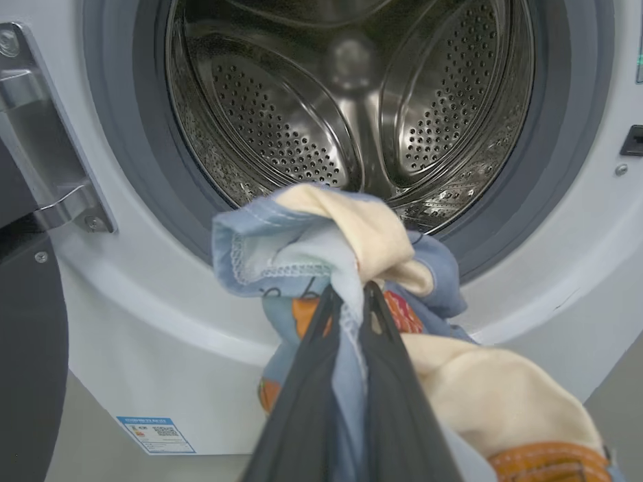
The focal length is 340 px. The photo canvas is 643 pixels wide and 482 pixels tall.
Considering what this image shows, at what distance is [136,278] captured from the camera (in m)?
0.29

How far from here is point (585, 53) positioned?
0.17m

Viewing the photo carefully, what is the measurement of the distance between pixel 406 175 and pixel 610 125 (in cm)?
38.2

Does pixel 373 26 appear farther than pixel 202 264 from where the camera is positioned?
Yes

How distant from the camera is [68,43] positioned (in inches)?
7.52

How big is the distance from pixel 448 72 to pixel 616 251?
13.95 inches

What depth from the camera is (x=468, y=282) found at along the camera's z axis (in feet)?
0.94

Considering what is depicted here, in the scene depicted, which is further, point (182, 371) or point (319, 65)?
point (319, 65)

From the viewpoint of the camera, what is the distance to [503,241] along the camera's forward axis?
10.04 inches

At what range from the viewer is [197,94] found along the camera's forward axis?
20.70 inches

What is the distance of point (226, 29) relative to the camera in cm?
47.5

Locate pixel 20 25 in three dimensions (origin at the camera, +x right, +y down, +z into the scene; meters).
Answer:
(-0.159, -0.114, 0.183)

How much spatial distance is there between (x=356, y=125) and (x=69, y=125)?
1.295ft

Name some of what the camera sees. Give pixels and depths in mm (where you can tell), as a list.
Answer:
- clothes [281,245]
- washing machine [575,266]: 261 mm

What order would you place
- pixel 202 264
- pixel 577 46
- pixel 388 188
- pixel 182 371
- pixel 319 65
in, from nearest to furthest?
pixel 577 46 → pixel 202 264 → pixel 182 371 → pixel 319 65 → pixel 388 188

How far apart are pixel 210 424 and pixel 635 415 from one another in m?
0.62

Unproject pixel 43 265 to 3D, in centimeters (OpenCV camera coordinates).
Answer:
(-16.7, 1.5, 21.9)

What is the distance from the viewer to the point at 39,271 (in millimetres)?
216
